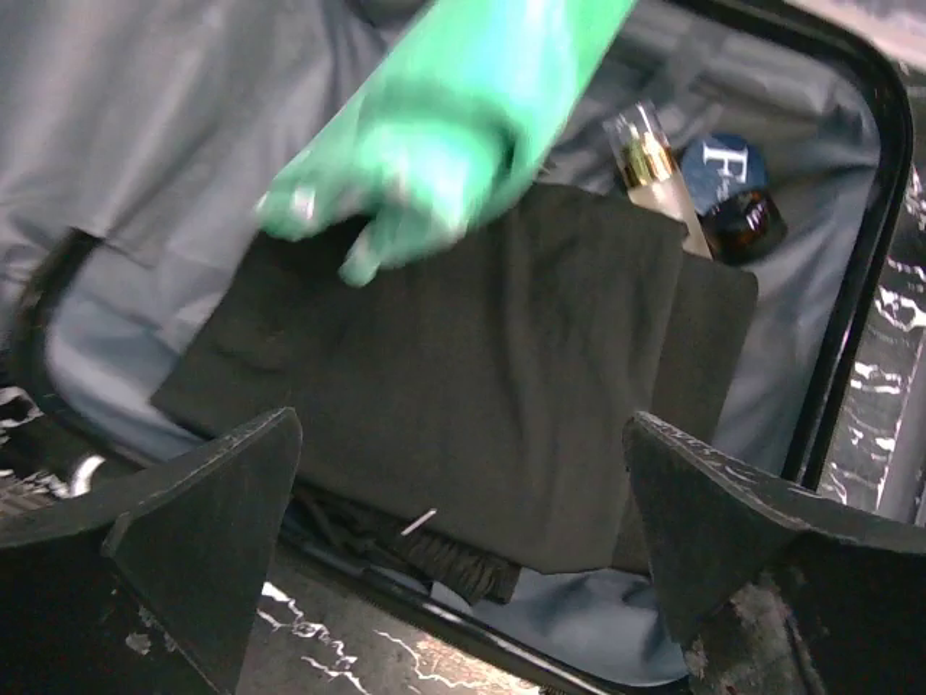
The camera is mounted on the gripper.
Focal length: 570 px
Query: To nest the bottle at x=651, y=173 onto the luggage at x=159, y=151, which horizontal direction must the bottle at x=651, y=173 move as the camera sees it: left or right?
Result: left
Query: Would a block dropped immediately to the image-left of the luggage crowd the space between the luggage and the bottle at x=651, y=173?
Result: no
